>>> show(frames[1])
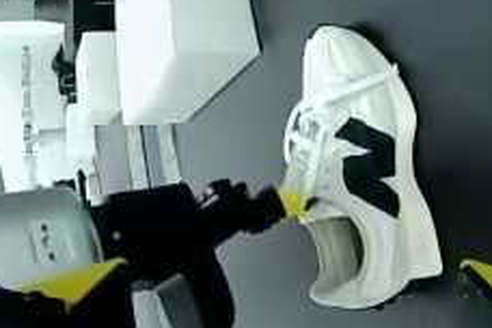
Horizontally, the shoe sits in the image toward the right.
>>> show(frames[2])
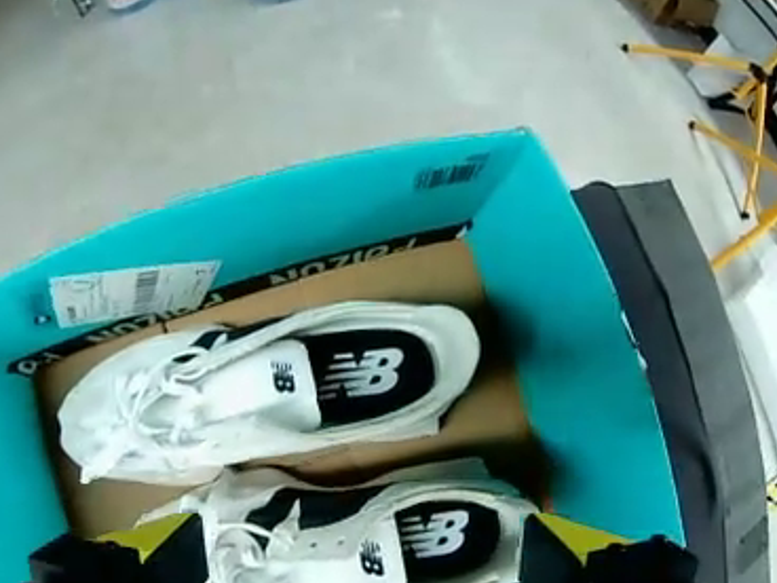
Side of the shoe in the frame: left.
